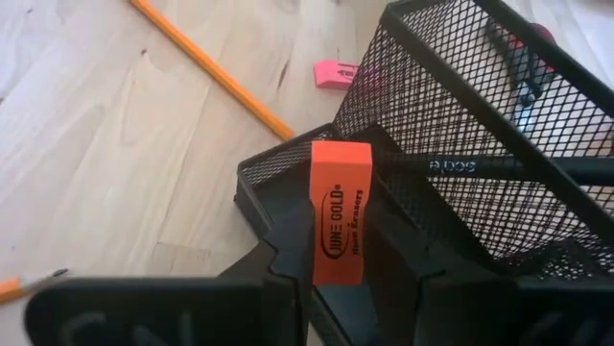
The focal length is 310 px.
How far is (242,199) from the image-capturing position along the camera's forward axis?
143 mm

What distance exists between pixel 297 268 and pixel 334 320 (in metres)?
0.063

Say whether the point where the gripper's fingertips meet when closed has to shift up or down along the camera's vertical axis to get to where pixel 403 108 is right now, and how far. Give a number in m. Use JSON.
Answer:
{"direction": "up", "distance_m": 0.042}

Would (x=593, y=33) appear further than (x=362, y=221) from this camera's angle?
Yes

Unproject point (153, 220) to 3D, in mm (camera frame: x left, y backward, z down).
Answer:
(71, -145, 22)

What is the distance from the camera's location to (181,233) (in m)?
0.146

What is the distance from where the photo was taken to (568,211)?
85 millimetres

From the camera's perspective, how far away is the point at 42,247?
130mm

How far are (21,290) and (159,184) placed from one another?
0.065 meters

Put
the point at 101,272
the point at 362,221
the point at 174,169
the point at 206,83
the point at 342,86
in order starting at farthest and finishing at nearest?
the point at 342,86 > the point at 206,83 > the point at 174,169 > the point at 101,272 > the point at 362,221

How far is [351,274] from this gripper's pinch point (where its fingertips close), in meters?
0.018

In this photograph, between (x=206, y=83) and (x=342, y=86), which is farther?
(x=342, y=86)

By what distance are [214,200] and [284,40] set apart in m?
0.132

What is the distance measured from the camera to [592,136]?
10.9cm

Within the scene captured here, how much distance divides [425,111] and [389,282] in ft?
0.200

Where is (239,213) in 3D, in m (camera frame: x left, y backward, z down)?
(0.033, -0.157, 0.021)

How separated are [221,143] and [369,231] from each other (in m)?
0.110

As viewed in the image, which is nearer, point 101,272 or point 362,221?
point 362,221

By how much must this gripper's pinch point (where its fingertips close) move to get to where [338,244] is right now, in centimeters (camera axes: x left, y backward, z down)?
(0.0, 0.2, 0.6)

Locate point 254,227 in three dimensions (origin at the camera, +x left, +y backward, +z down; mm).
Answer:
(24, -148, 26)

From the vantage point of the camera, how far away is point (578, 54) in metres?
0.322

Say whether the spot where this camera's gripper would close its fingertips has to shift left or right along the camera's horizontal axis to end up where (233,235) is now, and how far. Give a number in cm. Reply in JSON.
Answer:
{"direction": "left", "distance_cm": 4.6}

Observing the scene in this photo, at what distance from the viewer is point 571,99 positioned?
0.112 metres

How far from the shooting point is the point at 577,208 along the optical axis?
80 millimetres

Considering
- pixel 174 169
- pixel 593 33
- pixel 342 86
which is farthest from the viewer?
pixel 593 33

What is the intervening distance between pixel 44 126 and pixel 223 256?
0.363 ft

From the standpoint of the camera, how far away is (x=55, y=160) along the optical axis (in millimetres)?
148
